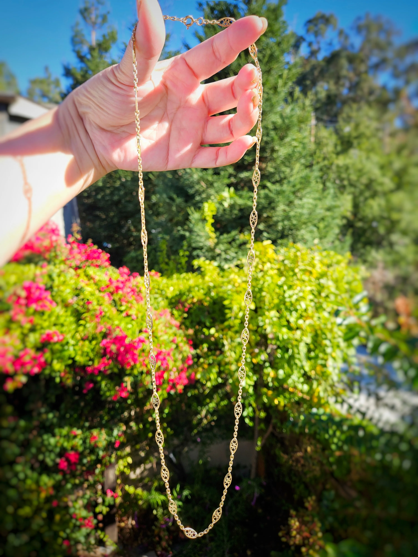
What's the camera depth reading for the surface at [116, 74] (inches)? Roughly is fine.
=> Approximately 11 in.
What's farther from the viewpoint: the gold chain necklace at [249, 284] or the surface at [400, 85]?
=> The gold chain necklace at [249, 284].
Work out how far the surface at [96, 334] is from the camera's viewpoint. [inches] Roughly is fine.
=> Approximately 14 in.
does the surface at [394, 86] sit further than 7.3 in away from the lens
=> Yes.
